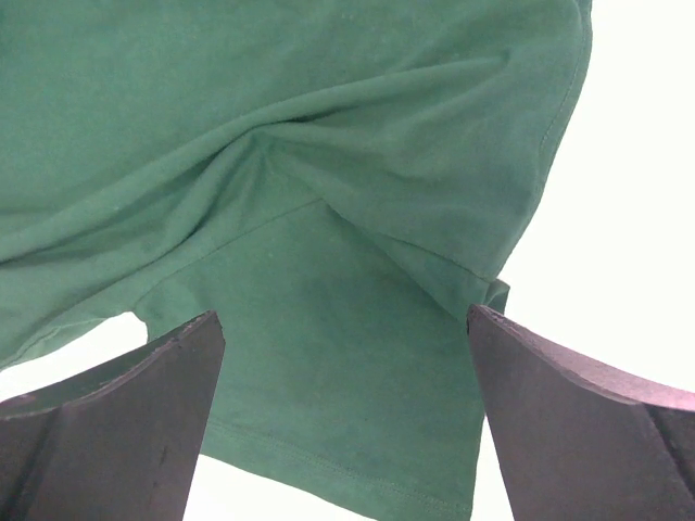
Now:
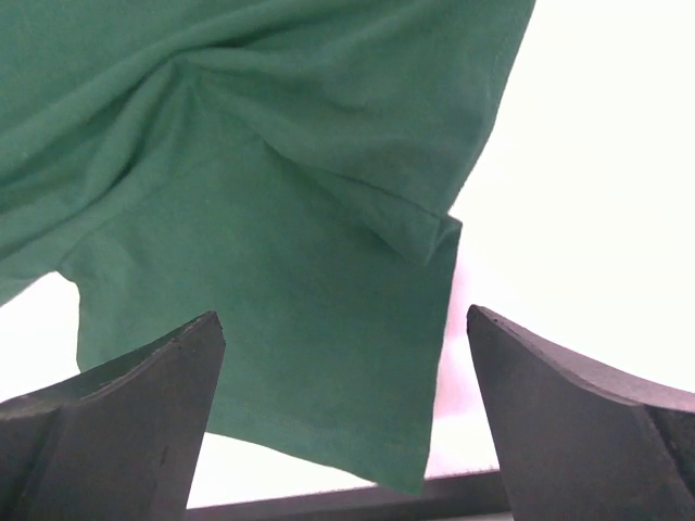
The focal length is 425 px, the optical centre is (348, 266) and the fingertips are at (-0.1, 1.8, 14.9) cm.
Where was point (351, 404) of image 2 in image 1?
[395, 455]
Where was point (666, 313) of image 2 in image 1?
out of view
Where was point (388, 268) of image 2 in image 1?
[437, 326]
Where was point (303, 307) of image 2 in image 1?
[354, 357]
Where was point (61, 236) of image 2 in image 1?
[139, 280]
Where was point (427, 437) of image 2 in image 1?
[470, 496]
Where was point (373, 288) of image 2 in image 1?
[421, 344]
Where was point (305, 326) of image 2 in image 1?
[354, 375]
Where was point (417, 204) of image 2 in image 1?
[467, 268]
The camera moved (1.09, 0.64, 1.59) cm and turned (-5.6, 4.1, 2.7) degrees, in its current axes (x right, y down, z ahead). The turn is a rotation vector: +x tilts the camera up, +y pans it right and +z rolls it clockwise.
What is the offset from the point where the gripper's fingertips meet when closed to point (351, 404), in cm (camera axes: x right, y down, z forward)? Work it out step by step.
Same point in image 1: (395, 455)
Lens distortion: small
With the camera's turn undone = (395, 455) rotated by (5.6, -4.1, -2.7) degrees = (371, 405)
Disparity in x = 371 - 351 = 20 px
Pixels from centre = 371 - 348 = 23 px
Depth = (focal length * move right - pixels from centre * move ahead) / disparity = (425 * 1.09 - 23 * 1.59) / 20 = (463.25 - 36.57) / 20 = 426.68 / 20 = 21.3 cm
Right of the camera = (x - centre x) * depth / focal length = (351 - 348) * 21.3 / 425 = 0.2 cm
Down from the camera = (y - centre y) * depth / focal length = (404 - 266) * 21.3 / 425 = 6.9 cm
From the fingertips = (right, down, depth) - fingertips = (0.2, 6.9, 21.3) - (-0.1, 1.8, 14.9) = (0.3, 5.1, 6.4) cm
Would the fingertips close on that exact spot? no
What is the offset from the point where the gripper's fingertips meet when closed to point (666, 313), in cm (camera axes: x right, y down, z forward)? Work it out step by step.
Same point in image 1: out of view, so can't triangulate
Estimated depth ~ 18.5 cm
Right of the camera ~ 14.0 cm
Down from the camera ~ 2.1 cm
From the fingertips = (right, down, depth) - fingertips = (14.0, 2.1, 18.5) - (-0.1, 1.8, 14.9) = (14.1, 0.3, 3.6) cm
Would the fingertips close on that exact spot? no
